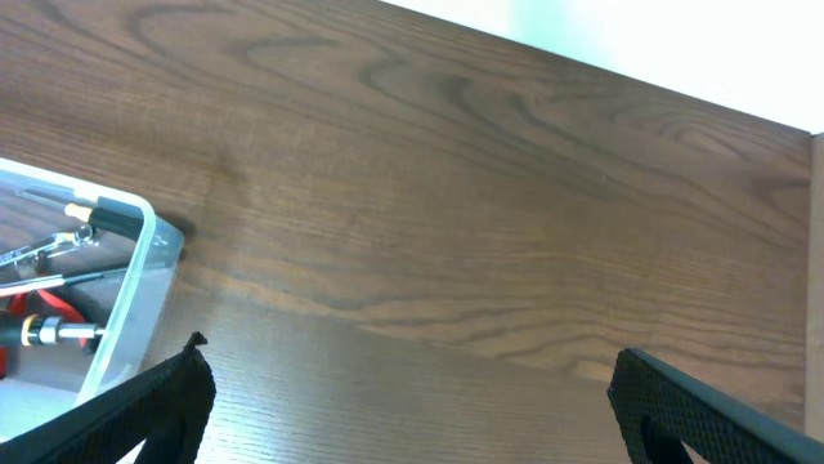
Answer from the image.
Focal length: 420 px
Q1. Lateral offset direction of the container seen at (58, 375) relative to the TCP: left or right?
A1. left

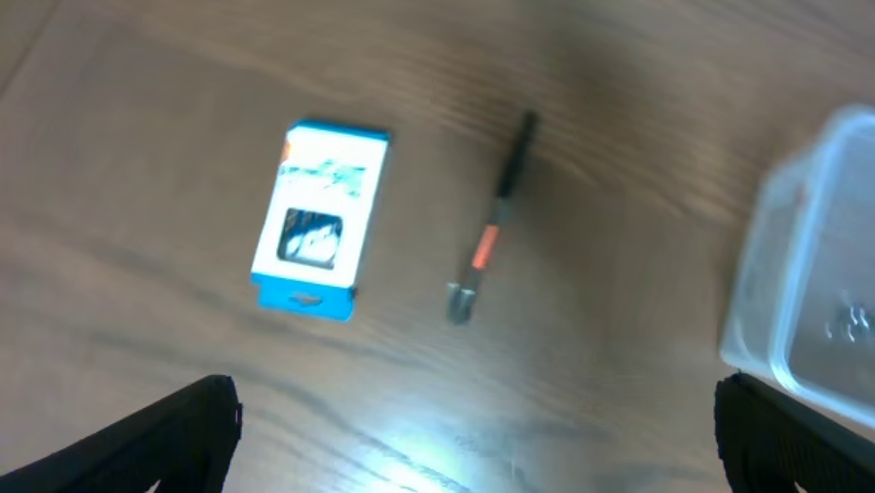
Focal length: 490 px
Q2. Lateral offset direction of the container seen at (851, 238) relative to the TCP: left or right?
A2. right

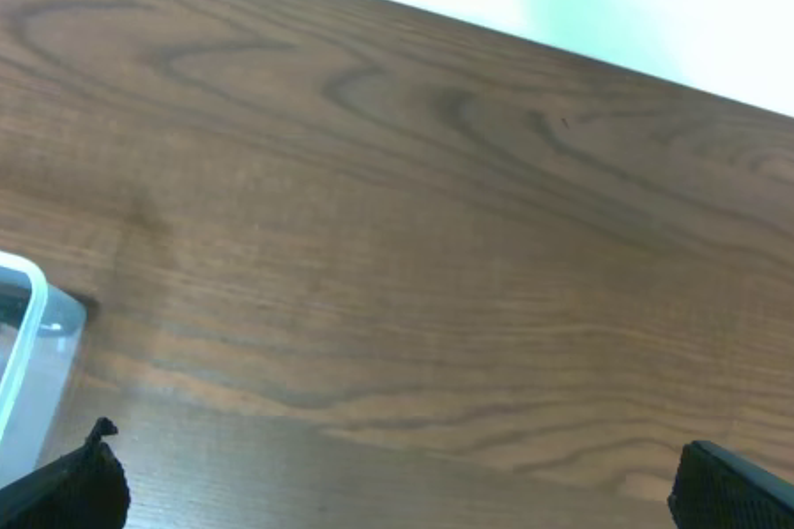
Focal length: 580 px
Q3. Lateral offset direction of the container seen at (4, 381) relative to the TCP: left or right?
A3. left

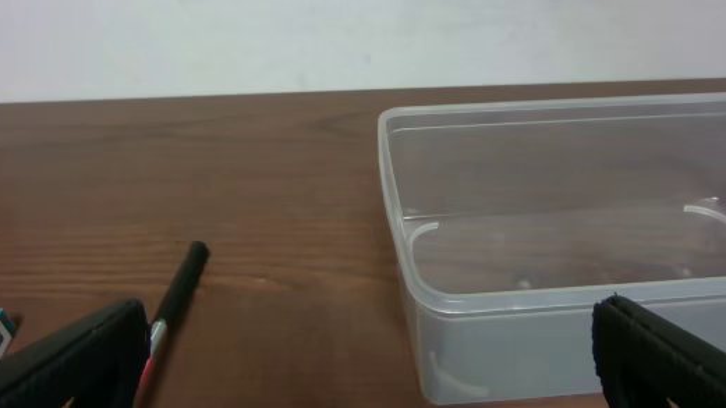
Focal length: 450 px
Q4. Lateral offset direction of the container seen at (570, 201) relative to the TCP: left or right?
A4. right

